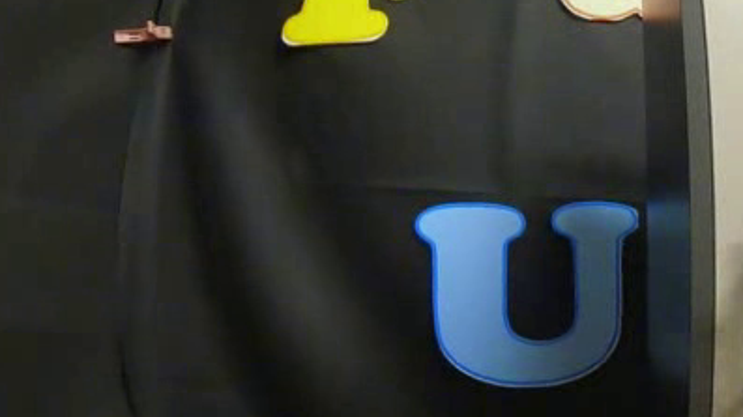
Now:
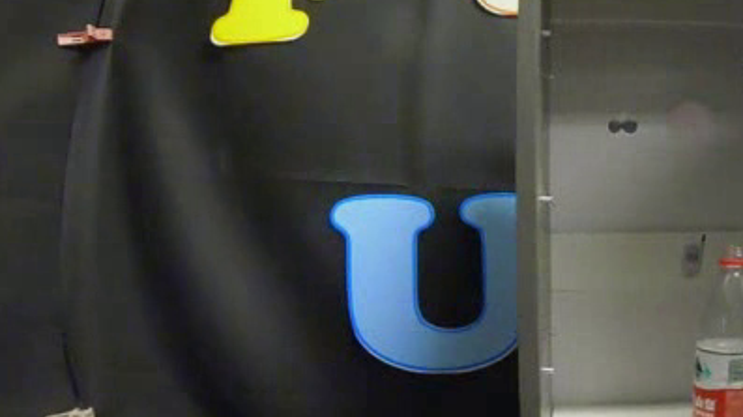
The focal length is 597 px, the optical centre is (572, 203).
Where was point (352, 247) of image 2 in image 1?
[438, 258]
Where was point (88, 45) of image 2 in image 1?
[147, 43]
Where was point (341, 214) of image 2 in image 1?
[426, 223]
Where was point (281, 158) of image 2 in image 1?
[360, 164]
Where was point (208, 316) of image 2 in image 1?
[281, 330]
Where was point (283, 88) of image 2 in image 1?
[361, 91]
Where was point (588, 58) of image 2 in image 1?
hidden
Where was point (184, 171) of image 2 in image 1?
[254, 177]
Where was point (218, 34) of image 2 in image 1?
[289, 34]
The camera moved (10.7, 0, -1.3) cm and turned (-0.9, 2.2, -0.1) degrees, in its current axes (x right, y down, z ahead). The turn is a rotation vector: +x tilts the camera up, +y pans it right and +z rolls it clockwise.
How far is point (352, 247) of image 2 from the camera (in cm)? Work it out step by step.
In image 1: (438, 258)
Lens distortion: too large to triangulate
Depth ≈ 85.3 cm
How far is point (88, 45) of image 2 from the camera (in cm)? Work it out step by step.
In image 1: (147, 43)
Lens distortion: too large to triangulate
Depth ≈ 75.8 cm
